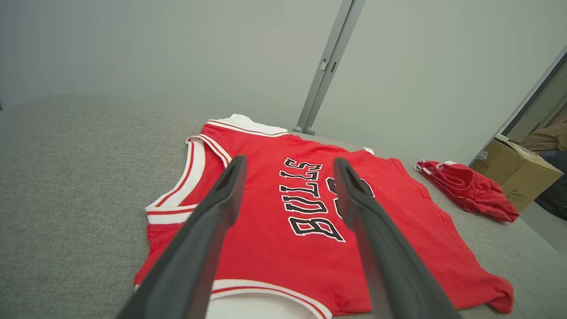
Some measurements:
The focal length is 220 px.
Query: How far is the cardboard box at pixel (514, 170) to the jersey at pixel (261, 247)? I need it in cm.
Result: approximately 130.4 cm
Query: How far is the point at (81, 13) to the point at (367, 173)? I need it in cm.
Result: approximately 74.8 cm
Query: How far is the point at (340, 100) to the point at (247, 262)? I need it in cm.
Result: approximately 68.2 cm
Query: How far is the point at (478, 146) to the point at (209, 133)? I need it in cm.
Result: approximately 124.8 cm
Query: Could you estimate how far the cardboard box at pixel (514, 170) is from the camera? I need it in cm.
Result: approximately 95.3 cm
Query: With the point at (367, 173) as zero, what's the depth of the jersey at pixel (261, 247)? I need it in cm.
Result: approximately -17.2 cm
